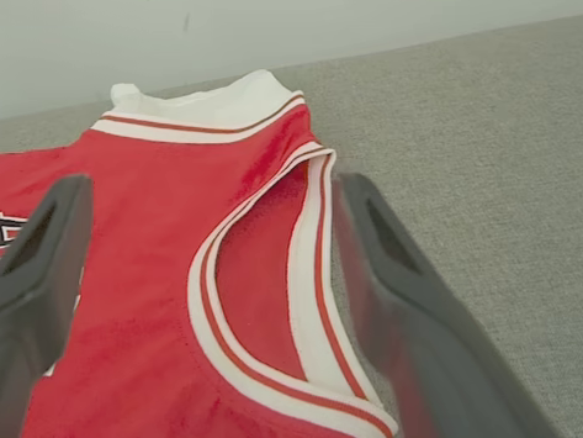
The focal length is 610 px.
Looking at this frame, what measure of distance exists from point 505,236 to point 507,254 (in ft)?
0.037

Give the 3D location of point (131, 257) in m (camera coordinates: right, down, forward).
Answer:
(-0.081, 0.019, 0.306)

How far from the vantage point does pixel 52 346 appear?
0.086m

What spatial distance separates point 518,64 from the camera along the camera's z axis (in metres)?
0.424

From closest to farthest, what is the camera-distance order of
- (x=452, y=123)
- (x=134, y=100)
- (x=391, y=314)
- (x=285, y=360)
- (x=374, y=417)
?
(x=391, y=314), (x=374, y=417), (x=285, y=360), (x=452, y=123), (x=134, y=100)

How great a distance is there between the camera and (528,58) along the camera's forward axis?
0.429 m

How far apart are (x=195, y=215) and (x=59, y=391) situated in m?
0.109

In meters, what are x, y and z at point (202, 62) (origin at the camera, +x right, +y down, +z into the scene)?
(-0.094, -0.165, 0.621)

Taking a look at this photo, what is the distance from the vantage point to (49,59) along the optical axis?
1.985 feet

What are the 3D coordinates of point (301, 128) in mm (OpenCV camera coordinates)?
(6, -52, 350)

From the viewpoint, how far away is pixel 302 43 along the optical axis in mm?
617

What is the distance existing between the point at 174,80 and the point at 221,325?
0.418 meters

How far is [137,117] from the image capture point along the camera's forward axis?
0.383 metres

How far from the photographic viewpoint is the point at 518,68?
41.7 centimetres

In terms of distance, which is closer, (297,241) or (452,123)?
(297,241)

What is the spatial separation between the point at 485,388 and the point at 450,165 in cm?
27.8

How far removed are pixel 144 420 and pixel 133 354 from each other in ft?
0.099

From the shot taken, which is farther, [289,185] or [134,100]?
[134,100]

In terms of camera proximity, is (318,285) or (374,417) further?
(318,285)

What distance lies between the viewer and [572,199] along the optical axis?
12.29 inches

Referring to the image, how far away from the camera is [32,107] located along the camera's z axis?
64.1 centimetres

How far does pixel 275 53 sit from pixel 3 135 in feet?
0.954

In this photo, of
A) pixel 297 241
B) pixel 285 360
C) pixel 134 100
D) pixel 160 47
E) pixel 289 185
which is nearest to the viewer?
pixel 285 360
